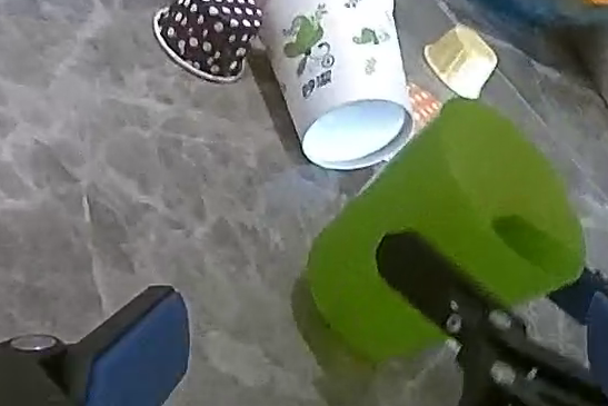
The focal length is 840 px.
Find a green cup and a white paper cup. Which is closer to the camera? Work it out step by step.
Green cup: pixel (471, 184), depth ≈ 25.5 cm
White paper cup: pixel (329, 12), depth ≈ 37.6 cm
Depths: 25.5 < 37.6
Answer: green cup
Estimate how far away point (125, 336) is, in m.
0.114
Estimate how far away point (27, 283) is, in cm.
22.9
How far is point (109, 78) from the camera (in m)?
0.326
